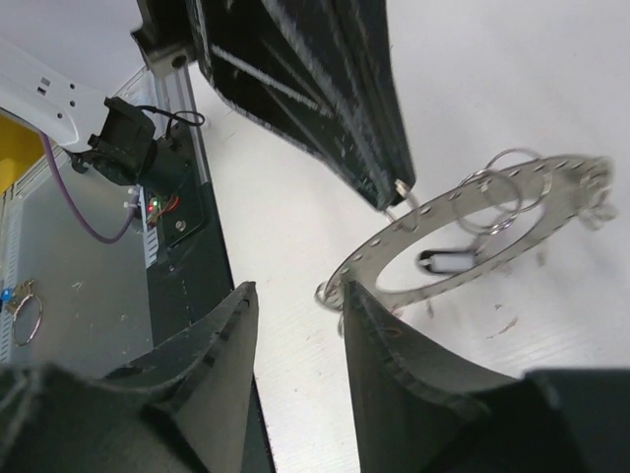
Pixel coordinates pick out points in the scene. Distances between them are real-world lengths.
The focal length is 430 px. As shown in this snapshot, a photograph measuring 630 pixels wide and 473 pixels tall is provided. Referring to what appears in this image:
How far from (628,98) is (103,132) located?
1.698ft

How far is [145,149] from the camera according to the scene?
525 millimetres

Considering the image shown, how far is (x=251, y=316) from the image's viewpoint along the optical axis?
0.126 meters

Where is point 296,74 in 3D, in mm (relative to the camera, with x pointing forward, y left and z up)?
(135, 6, 52)

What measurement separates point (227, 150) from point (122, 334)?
10.99 inches

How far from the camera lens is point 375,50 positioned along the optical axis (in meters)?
0.124

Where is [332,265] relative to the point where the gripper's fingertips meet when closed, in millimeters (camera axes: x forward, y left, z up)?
(268, -22, -9)

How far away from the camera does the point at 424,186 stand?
394 mm

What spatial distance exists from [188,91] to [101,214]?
24.2cm

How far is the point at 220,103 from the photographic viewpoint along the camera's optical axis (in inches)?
23.78

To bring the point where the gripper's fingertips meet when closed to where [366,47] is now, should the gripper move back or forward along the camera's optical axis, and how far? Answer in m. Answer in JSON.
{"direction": "back", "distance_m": 0.027}

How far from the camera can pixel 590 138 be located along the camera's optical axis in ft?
1.099

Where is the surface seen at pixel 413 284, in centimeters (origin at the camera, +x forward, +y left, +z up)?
(36.7, -8.5, -4.1)

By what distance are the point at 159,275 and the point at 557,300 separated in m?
0.444

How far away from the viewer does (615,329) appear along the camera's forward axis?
0.287 metres

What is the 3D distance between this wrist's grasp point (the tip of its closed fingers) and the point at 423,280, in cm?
23.8

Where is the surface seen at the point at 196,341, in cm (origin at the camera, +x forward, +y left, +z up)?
(9.0, 2.5, -2.2)

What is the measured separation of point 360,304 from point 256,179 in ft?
1.359

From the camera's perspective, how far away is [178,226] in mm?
541

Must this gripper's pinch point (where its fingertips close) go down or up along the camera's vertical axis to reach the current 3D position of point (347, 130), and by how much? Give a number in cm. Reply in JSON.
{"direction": "up", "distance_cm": 5.1}

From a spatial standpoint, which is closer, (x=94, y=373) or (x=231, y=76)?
(x=231, y=76)

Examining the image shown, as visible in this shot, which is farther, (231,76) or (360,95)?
(231,76)

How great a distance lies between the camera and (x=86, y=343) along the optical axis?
582 millimetres

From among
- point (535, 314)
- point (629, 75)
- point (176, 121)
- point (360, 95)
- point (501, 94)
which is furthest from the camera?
point (176, 121)

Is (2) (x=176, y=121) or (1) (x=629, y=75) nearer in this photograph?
(1) (x=629, y=75)

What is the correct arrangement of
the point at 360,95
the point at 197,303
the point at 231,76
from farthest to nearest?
1. the point at 197,303
2. the point at 231,76
3. the point at 360,95

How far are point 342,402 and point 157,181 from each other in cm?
37.1
